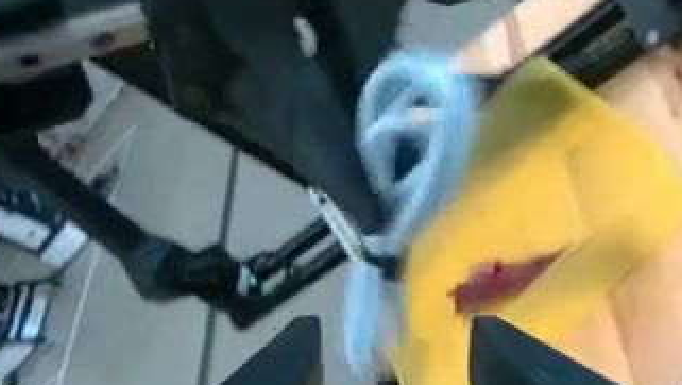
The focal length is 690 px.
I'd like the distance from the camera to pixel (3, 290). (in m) 4.873 m, roughly.
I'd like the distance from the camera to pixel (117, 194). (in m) 4.902 m, roughly.
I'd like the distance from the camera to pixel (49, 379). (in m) 4.189 m, roughly.
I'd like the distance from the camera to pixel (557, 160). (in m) 0.605 m, roughly.
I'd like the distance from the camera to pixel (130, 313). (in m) 3.647 m, roughly.
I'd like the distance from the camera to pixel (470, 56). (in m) 0.782 m, roughly.
